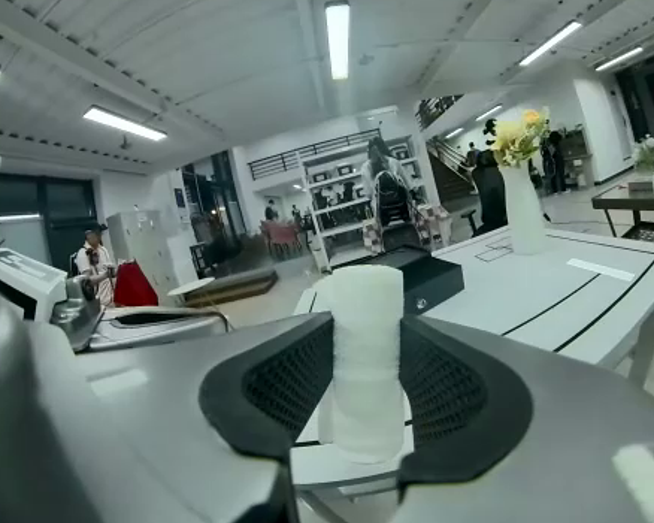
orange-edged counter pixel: not found
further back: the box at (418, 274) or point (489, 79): point (489, 79)
